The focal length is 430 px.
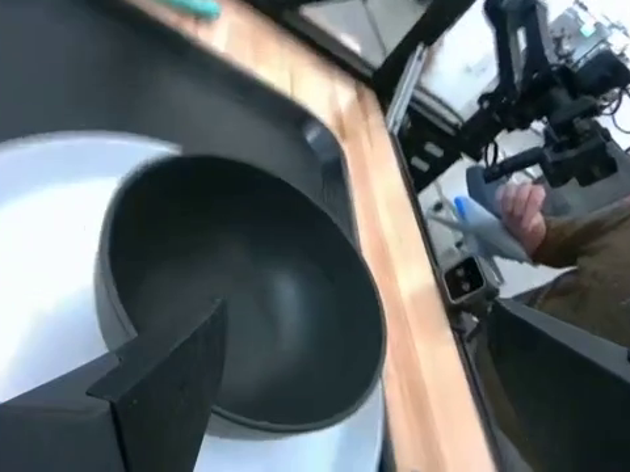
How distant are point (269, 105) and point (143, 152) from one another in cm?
24.0

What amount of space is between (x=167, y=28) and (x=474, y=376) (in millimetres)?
456

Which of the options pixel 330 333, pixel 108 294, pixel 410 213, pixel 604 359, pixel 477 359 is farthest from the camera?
pixel 410 213

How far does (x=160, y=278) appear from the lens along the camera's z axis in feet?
0.780

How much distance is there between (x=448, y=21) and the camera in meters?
0.668

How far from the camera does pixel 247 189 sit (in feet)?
0.843

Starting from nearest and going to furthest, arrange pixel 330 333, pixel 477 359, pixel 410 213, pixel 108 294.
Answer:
pixel 108 294 < pixel 330 333 < pixel 477 359 < pixel 410 213

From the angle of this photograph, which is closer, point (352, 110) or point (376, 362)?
point (376, 362)

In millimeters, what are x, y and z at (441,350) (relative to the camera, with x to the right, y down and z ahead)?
(122, 111, 406)

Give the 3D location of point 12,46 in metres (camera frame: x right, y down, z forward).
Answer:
(-0.225, -0.141, 0.316)

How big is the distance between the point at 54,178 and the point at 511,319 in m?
0.239

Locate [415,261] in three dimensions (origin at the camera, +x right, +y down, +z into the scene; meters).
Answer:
(0.115, 0.030, 0.488)

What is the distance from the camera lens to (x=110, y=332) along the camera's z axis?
0.154m

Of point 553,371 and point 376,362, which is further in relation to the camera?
point 376,362

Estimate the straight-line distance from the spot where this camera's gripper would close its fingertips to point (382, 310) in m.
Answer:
0.134

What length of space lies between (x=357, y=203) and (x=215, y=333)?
405 mm

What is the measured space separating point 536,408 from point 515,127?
81.8 cm

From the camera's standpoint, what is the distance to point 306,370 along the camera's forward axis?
9.28 inches

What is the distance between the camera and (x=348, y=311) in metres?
0.252

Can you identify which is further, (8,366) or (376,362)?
(376,362)

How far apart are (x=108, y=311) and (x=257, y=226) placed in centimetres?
12.9

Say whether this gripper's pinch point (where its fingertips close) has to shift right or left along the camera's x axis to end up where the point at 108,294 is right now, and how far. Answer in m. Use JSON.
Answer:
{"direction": "left", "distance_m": 0.083}

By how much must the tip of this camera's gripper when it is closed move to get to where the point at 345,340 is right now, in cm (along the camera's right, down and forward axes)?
(0.6, 3.9, 13.1)

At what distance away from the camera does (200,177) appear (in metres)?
0.237

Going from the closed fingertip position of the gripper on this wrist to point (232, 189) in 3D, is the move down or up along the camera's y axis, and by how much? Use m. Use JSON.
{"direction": "up", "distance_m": 0.048}

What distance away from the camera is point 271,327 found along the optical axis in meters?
0.264

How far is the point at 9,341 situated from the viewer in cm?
18.0
